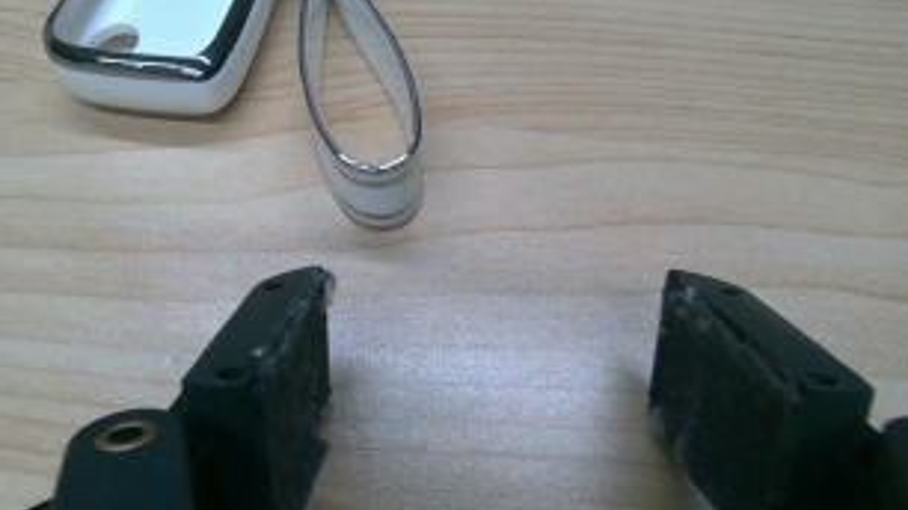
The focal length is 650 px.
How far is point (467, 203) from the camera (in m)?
0.13
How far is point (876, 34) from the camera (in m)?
0.15
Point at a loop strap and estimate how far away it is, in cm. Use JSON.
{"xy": [375, 188], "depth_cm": 11.6}
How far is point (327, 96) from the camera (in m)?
0.14
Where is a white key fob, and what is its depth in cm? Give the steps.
Location: (158, 22)
Opposite edges: (45, 28), (262, 28)
Apparent size = 262 - 45 = 217 px
True size: about 4.3 cm
Depth = focal length * true size / apparent size = 650 * 4.3 / 217 = 12.9 cm
